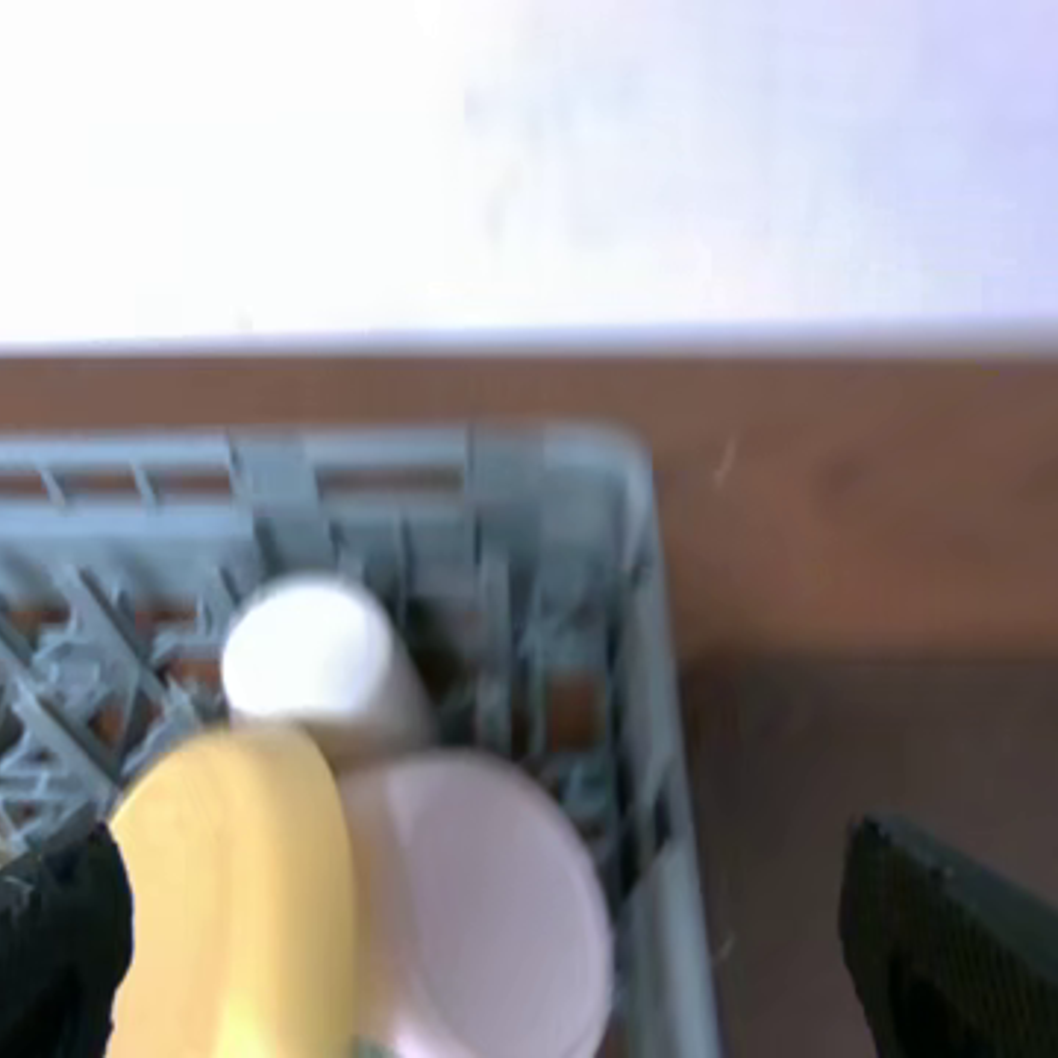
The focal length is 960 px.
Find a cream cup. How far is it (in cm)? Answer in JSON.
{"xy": [318, 653], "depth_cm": 31.4}
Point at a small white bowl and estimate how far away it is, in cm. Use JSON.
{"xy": [480, 897], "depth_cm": 28.1}
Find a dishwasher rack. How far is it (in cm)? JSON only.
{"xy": [407, 465], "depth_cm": 38.4}
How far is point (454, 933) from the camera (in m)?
0.269
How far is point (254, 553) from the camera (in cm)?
42.6
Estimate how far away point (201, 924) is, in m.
0.229
